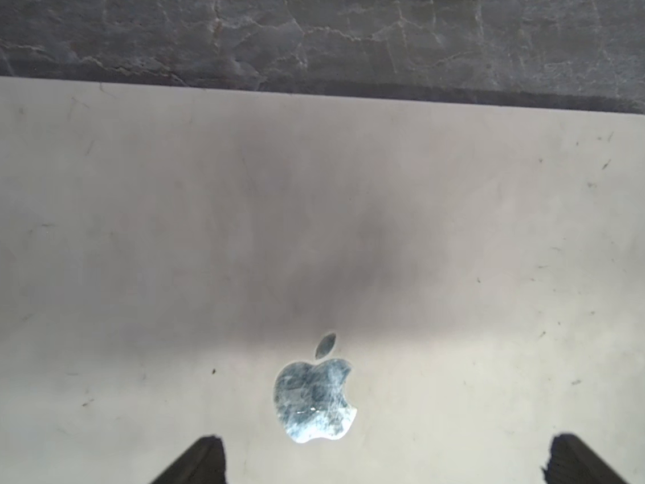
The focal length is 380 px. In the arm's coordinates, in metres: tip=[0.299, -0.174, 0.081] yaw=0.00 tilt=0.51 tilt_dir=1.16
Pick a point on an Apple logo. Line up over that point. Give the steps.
Apple logo: at (316, 398)
Spot straight below the gripper: (347, 378)
Gap right in the image ≈ -0.012 m
Gap up in the image ≈ -0.006 m
Image right, in the arm's axes = (cos(yaw), sin(yaw)) = (cos(0.00), sin(0.00)) = (1.000, 0.000)
Image up, in the arm's axes = (-sin(yaw), cos(yaw)) = (0.000, 1.000)
Move = gap right × image right + gap up × image up = -0.012 × (1.000, 0.000) + (-0.006) × (0.000, 1.000) = (-0.012, -0.006) m
Target = tip + move = (0.299, -0.174) + (-0.012, -0.006) = (0.287, -0.180) m
Distance to move = √((-0.012)² + (-0.006)²) = 0.013 m
Already lined up (within 0.02 m)? 0.013 < 0.02, so yes
